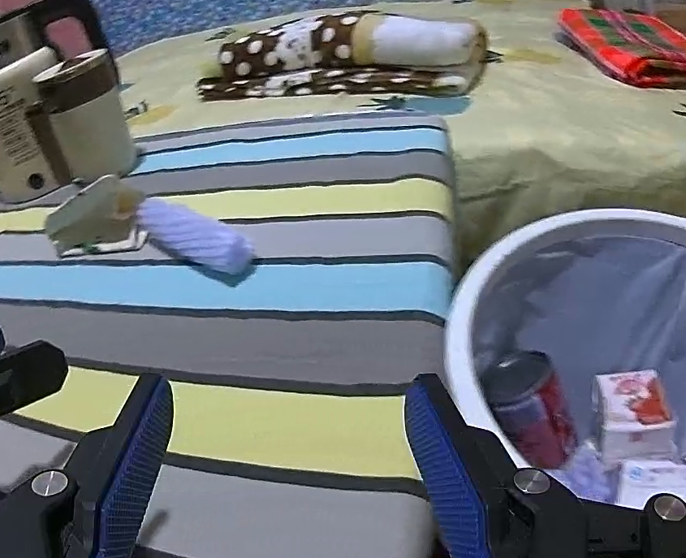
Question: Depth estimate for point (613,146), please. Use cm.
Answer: 55.8 cm

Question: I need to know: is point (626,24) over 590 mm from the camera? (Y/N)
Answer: Y

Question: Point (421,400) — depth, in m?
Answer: 0.112 m

